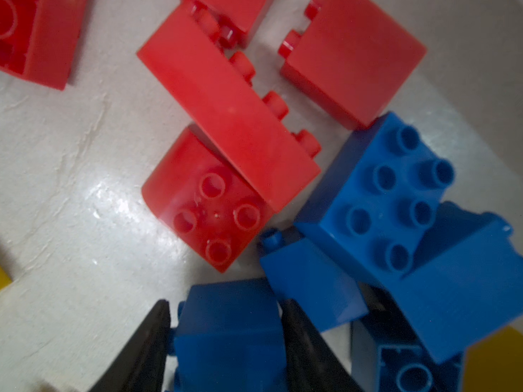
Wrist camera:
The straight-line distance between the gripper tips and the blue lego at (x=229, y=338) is 0.012 m.
